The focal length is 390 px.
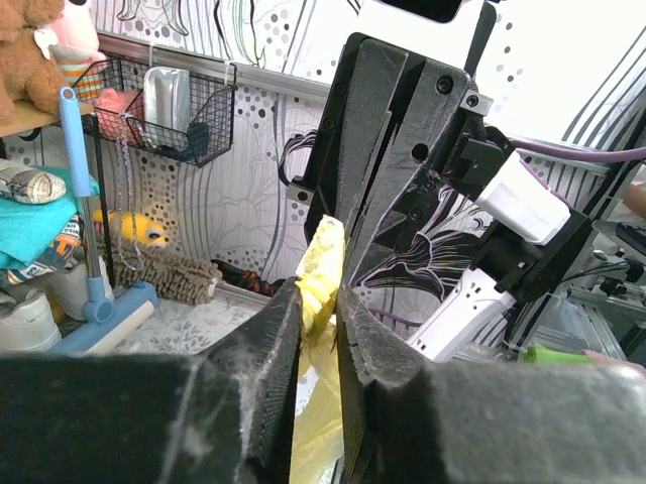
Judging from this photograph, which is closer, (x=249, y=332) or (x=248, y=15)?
(x=249, y=332)

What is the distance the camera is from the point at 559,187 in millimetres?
669

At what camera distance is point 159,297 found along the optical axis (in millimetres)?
810

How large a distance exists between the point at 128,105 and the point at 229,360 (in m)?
0.73

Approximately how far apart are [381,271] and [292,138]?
0.33 m

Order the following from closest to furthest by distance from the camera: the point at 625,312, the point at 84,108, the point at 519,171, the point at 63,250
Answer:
the point at 519,171
the point at 63,250
the point at 84,108
the point at 625,312

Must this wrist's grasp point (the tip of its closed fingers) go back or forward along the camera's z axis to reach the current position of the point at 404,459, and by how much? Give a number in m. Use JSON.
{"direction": "back", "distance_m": 0.108}

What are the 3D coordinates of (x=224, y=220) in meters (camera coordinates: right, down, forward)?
(-0.225, -0.063, 0.903)

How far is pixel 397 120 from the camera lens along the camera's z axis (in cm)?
18.8

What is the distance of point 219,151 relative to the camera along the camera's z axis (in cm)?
75.4

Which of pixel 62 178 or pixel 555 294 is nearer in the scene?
pixel 62 178

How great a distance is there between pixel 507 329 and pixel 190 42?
33.56 inches

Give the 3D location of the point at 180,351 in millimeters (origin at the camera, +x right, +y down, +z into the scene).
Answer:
(-261, 189, 715)

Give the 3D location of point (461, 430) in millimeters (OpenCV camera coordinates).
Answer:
(11, 15, 32)

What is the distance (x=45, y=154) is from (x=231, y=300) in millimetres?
498

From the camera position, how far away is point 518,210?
363 millimetres

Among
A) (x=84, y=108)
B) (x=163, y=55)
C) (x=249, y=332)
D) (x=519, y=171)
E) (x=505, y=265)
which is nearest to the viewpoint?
(x=249, y=332)

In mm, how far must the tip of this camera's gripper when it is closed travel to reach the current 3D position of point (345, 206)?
60

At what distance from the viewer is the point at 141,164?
2.928ft

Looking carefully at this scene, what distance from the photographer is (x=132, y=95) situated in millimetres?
707

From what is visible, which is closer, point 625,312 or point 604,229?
point 604,229

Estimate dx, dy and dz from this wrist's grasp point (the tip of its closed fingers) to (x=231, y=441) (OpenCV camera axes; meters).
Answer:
(-0.010, 0.009, -0.101)

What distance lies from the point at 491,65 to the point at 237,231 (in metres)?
0.60

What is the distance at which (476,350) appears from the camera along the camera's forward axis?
84.3 centimetres

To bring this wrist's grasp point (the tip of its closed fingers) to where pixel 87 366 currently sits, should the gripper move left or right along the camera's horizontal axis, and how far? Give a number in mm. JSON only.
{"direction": "left", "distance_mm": 19}

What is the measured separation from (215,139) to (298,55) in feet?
0.71

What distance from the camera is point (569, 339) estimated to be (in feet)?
3.08
